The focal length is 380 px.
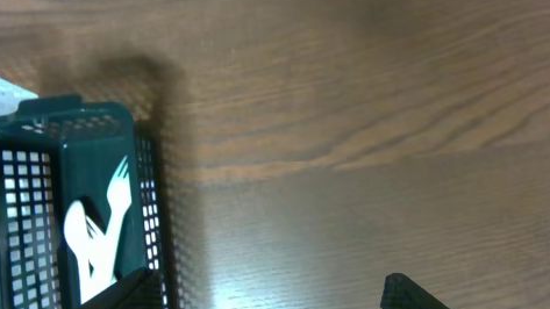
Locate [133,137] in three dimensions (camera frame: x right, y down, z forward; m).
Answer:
(-0.113, -0.013, 0.299)

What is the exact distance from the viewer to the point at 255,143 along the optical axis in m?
0.375

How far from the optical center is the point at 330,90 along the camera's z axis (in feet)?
1.227

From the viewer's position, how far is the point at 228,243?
37.0cm

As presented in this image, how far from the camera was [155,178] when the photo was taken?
366mm

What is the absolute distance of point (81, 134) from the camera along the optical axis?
35.7 cm

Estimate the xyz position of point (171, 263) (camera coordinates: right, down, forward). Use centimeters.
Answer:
(-10.3, 10.8, 37.1)

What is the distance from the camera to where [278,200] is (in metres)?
0.370

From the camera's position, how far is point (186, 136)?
380 millimetres

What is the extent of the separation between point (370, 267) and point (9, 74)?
1.386 ft

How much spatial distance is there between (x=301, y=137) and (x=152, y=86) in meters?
0.161

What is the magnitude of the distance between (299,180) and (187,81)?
15.1cm

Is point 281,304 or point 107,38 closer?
point 281,304

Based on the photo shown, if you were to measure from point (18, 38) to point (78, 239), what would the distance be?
8.89 inches

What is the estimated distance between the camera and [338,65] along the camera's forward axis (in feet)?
1.230

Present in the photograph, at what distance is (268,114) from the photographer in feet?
1.234

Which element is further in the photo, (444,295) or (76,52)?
(76,52)

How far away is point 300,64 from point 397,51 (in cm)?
9.5

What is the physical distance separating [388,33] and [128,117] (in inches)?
10.12

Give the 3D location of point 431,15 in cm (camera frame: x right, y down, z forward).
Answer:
(15.3, -13.6, 37.3)
